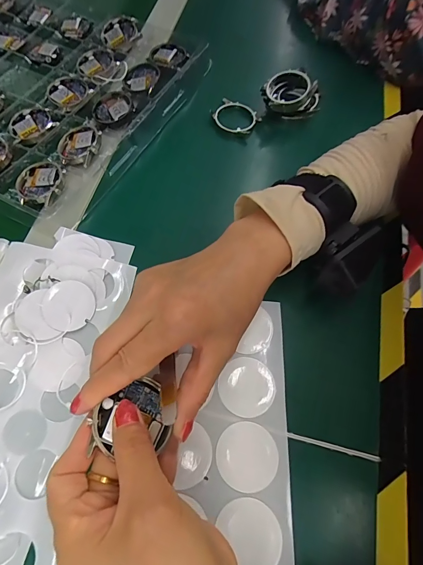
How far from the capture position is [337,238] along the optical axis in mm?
260

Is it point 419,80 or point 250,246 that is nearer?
point 250,246

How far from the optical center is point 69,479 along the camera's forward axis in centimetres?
17.5

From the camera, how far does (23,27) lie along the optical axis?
426 millimetres

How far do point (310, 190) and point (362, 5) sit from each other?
0.337 m

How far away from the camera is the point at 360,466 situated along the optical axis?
24.8cm

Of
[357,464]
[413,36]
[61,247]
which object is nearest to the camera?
[357,464]

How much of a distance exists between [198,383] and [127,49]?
41.3 cm

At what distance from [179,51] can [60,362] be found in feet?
1.244

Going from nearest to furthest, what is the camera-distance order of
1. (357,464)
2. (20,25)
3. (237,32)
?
(357,464), (20,25), (237,32)

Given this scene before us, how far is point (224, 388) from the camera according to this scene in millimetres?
264

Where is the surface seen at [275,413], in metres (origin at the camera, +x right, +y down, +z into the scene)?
(0.047, 0.096, 0.258)

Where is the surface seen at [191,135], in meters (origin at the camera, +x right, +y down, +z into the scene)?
(-0.023, -0.164, 0.369)

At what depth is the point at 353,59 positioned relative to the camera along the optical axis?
439mm

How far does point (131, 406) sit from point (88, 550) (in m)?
0.062

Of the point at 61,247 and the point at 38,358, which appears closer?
the point at 38,358

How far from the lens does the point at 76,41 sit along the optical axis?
41.4cm

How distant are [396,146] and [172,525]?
29.1cm

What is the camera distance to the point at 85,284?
280mm

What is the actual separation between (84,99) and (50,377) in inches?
11.98

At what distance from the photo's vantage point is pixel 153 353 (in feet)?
0.587

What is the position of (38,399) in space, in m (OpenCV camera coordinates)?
(-0.127, 0.085, 0.248)

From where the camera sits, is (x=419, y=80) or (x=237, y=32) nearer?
(x=419, y=80)
